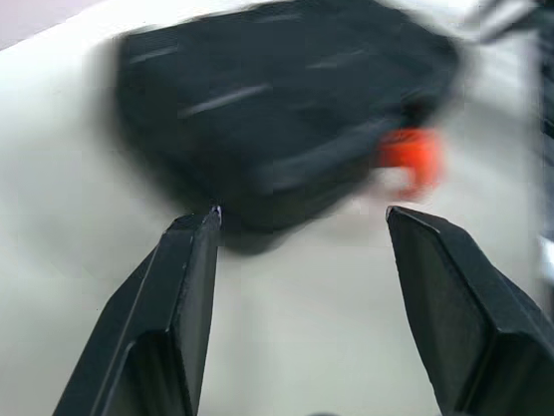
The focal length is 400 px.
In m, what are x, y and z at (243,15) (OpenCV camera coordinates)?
(-0.020, -0.115, 0.230)

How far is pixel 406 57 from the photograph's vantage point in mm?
240

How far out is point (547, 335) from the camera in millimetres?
59

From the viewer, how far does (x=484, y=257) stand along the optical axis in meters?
0.071

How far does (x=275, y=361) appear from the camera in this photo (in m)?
0.166

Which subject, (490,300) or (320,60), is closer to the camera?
(490,300)

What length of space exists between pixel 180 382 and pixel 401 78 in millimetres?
209

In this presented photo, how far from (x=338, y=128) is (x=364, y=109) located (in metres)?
0.024

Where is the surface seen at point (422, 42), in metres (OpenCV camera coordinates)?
(0.099, -0.112, 0.261)

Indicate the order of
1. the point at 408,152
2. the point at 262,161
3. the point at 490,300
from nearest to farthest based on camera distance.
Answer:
the point at 490,300, the point at 262,161, the point at 408,152

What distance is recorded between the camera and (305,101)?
7.44 inches

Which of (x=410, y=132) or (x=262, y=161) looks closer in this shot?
(x=262, y=161)

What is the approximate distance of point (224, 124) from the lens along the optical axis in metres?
0.167

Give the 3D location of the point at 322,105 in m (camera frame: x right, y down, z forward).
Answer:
(0.022, -0.050, 0.190)

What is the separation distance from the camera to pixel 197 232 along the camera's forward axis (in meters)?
0.077

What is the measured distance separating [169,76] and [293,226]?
0.095m

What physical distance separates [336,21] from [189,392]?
24.8 cm

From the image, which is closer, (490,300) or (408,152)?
(490,300)

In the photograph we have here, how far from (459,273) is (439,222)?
0.056 ft

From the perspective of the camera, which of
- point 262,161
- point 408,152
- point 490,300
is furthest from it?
point 408,152

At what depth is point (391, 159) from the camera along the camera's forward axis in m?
0.211

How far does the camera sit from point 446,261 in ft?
0.233

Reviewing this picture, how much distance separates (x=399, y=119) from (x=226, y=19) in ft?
0.370
